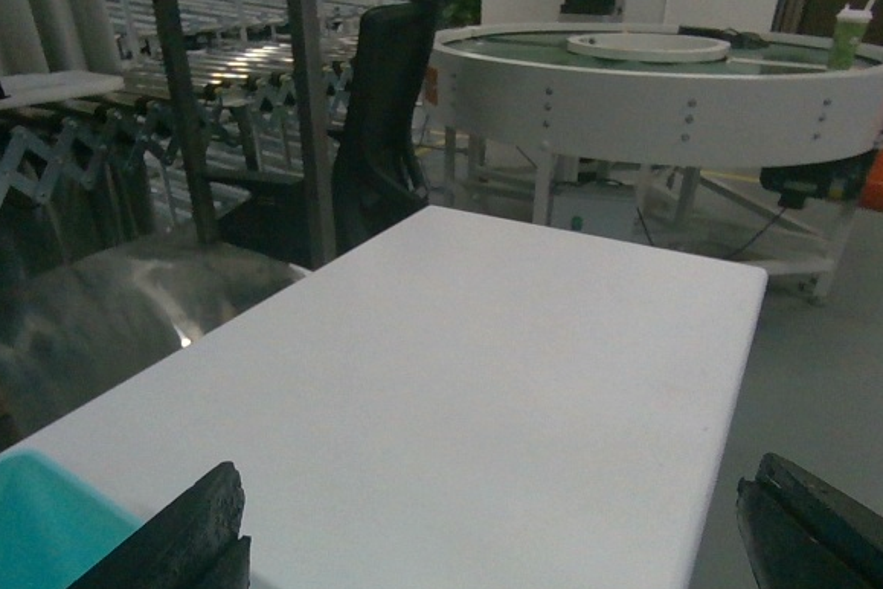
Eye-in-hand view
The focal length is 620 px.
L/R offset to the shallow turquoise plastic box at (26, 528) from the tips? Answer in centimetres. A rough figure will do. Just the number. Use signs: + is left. 23
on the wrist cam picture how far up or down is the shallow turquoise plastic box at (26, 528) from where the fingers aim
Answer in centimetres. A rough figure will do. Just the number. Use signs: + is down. 19
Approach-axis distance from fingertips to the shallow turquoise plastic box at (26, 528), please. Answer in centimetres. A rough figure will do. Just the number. 16
